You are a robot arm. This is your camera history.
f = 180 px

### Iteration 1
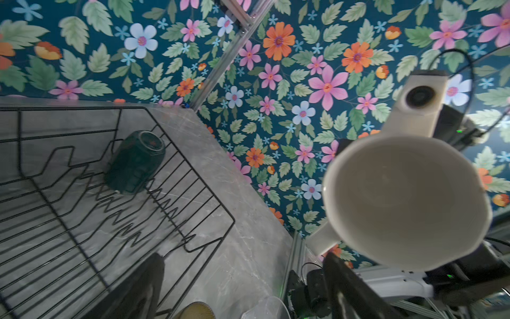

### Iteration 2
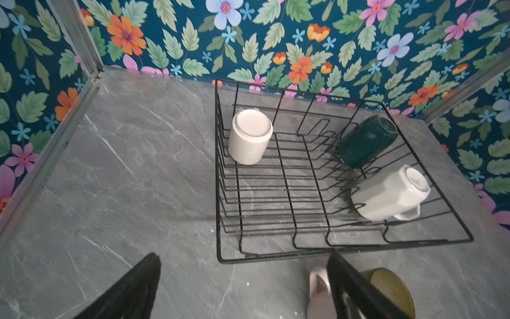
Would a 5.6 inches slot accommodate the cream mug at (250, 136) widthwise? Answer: yes
